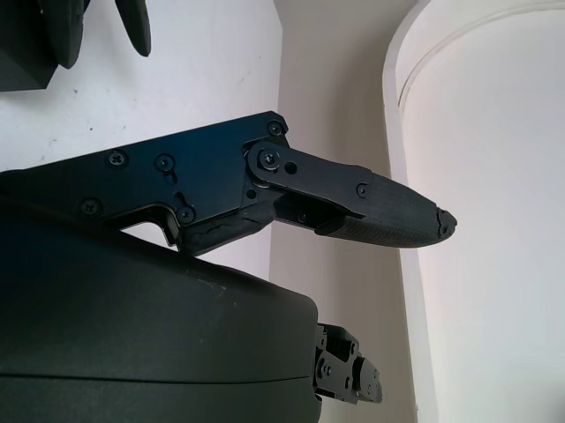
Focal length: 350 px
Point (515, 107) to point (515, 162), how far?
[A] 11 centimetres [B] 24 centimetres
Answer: A
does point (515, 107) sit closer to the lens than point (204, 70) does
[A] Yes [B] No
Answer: B
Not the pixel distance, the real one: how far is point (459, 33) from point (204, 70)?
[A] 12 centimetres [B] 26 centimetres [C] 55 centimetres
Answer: C
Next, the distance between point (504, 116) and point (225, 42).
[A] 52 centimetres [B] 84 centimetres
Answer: A
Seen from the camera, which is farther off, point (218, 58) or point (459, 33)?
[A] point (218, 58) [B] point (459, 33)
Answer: B
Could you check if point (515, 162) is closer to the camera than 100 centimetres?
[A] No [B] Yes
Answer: B
